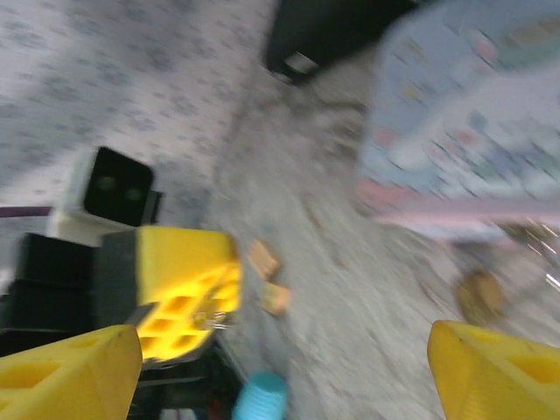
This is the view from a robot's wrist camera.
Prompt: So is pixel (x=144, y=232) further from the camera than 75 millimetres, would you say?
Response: Yep.

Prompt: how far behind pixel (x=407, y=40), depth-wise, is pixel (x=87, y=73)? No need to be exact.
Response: 368 millimetres farther.

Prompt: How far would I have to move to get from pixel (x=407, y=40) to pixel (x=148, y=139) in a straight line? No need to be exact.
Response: roughly 544 millimetres

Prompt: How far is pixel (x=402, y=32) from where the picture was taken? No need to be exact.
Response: About 214 millimetres from the camera.

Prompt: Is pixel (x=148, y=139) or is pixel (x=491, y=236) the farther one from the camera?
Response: pixel (x=148, y=139)

